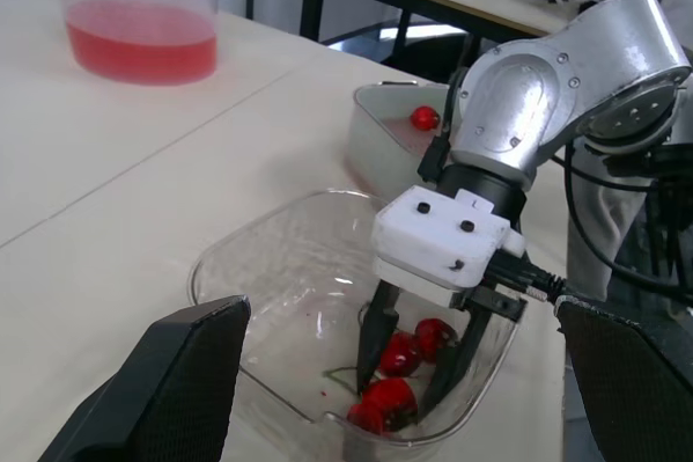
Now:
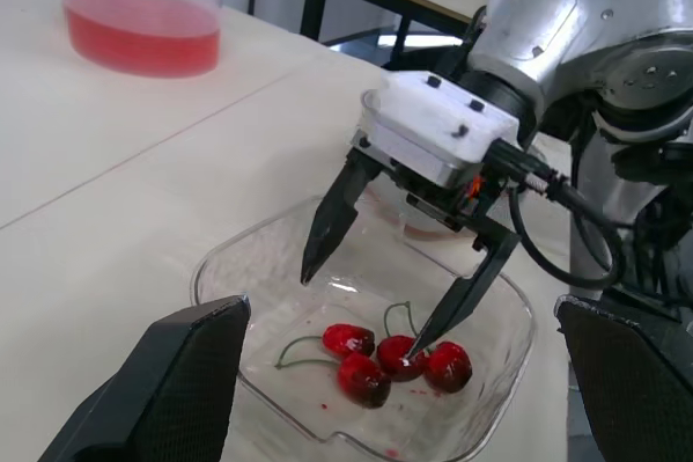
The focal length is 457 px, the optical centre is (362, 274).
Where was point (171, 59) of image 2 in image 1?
[170, 67]
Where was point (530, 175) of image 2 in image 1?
moved
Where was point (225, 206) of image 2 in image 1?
[224, 207]
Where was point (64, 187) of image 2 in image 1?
[71, 195]
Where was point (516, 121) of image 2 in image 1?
moved
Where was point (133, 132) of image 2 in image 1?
[136, 140]
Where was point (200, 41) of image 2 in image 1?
[198, 47]
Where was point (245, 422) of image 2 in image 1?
[246, 409]
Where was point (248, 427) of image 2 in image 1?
[248, 414]
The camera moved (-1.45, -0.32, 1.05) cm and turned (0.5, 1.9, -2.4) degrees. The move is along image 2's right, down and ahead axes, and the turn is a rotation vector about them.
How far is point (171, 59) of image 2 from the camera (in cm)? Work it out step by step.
Same point in image 1: (170, 67)
Lens distortion: small
Without the rotation = (170, 67) rotated by (-0.5, -1.9, 2.4) degrees = (162, 61)
Shift in x = 162 - 171 = -9 px, too small to triangulate
Depth ~ 49.1 cm
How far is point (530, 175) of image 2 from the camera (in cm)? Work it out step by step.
Same point in image 1: it moved, so can't triangulate
Depth ~ 16.9 cm
